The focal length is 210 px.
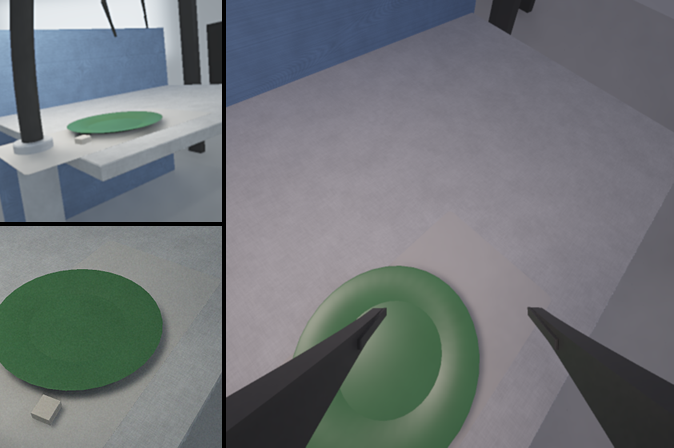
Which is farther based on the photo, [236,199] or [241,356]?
[236,199]

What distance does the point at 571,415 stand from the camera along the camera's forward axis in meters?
0.82

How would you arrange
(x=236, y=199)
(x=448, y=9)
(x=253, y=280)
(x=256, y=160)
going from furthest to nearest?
(x=448, y=9) > (x=256, y=160) > (x=236, y=199) > (x=253, y=280)

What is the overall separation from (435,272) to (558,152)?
0.45 m

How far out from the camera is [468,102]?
593 millimetres

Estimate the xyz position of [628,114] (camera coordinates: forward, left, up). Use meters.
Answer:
(0.651, -0.553, 0.340)

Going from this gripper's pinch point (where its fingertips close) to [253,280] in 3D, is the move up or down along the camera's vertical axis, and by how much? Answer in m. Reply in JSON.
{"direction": "down", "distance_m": 0.041}

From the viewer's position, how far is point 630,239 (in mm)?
460

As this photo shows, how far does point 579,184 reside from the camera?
0.51 m

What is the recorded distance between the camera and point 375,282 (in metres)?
0.35

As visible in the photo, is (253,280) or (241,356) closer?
(241,356)

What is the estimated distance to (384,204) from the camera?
1.418ft

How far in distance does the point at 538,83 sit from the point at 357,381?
34.21 inches

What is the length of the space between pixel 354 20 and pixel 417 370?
2.711 feet

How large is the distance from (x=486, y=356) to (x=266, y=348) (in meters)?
0.33

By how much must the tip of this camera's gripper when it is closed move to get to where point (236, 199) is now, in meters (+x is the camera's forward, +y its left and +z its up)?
(0.278, 0.412, 0.098)

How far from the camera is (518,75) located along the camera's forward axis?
0.68m

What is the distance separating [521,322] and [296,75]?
0.79m

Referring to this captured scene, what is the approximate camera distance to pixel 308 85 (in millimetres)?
555

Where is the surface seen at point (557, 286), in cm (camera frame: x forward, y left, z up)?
(39.8, -20.3, -11.9)

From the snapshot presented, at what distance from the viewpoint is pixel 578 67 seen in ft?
6.19

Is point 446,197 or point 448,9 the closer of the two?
point 446,197

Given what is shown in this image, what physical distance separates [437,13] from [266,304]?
3.156 ft

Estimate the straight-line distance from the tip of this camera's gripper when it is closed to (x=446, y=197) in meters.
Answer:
0.35

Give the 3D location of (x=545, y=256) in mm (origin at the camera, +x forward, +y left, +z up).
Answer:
(422, -191, -65)

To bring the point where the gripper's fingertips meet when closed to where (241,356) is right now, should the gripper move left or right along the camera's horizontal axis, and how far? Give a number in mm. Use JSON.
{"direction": "left", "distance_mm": 306}

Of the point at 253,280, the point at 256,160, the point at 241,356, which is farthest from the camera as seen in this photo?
the point at 256,160
